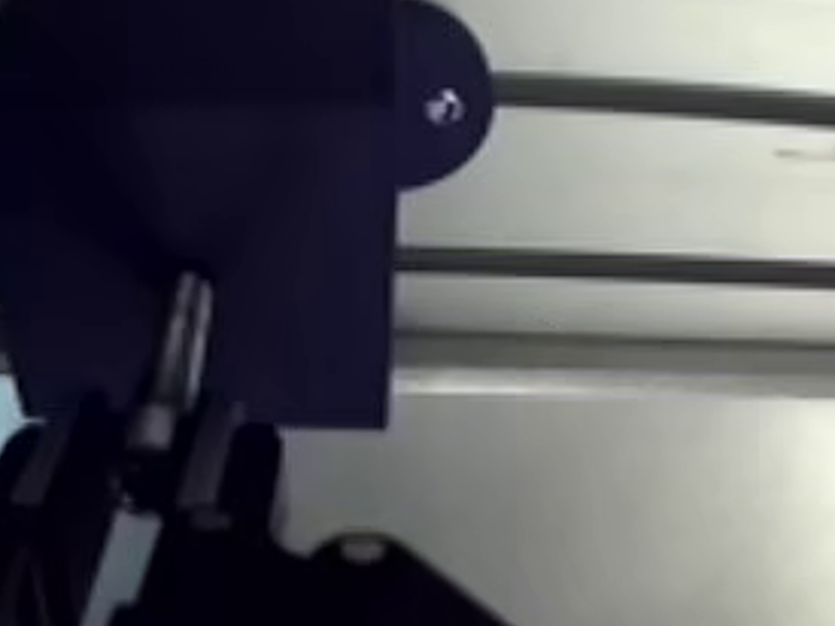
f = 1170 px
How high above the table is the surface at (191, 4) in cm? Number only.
3.4
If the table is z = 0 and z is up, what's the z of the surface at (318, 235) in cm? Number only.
6.8
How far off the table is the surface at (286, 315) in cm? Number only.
6.8
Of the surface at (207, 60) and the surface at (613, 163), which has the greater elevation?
surface at (207, 60)
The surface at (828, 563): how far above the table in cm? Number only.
0.0
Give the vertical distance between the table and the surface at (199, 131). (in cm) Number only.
6.9
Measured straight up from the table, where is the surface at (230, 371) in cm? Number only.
6.8
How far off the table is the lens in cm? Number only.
23.1
